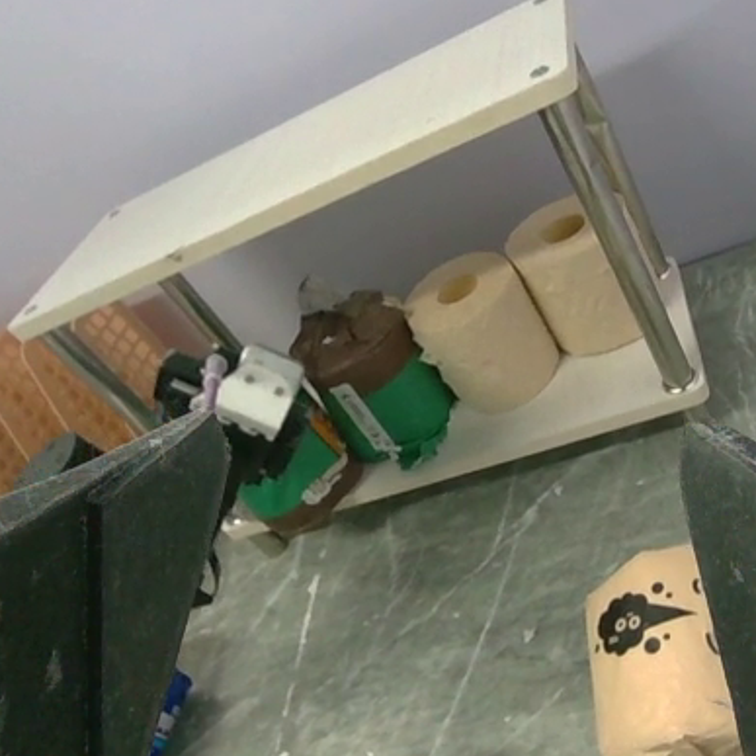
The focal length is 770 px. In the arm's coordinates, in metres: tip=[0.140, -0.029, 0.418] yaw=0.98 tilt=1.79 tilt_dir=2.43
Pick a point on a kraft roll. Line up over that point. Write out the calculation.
Kraft roll: at (672, 667)
Where the gripper would land: below the picture
Error right in the picture ≈ -0.037 m
Error up in the picture ≈ 0.120 m
Picture right, in the arm's axes = (cos(yaw), sin(yaw)) = (cos(0.98), sin(0.98)) = (0.557, 0.830)
Picture up, in the arm's axes = (-sin(yaw), cos(yaw)) = (-0.830, 0.557)
Move = error right · picture right + error up · picture up = -0.037 · (0.557, 0.830) + 0.120 · (-0.830, 0.557) = (-0.120, 0.036) m
Goal = tip + move = (0.140, -0.029) + (-0.120, 0.036) = (0.020, 0.007) m
Distance to move = √((-0.120)² + 0.036²) = 0.125 m
Lined up before moving (within 0.02 m)? 0.125 ≥ 0.02, so no
